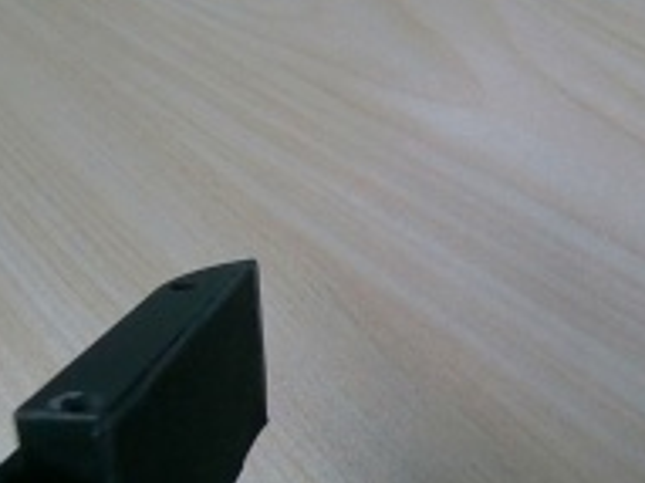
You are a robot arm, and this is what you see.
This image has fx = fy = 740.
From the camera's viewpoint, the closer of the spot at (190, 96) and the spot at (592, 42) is the spot at (592, 42).
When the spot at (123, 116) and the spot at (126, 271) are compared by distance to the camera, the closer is the spot at (126, 271).
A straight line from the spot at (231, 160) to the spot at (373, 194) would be 3.7 centimeters long.
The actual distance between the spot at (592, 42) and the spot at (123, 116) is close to 11.7 centimeters.
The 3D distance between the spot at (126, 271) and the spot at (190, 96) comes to 5.0 centimeters.
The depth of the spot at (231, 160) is 17.8 centimeters.
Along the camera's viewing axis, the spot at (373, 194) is 16.1 centimeters out.
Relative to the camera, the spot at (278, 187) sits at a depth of 17.0 centimeters.
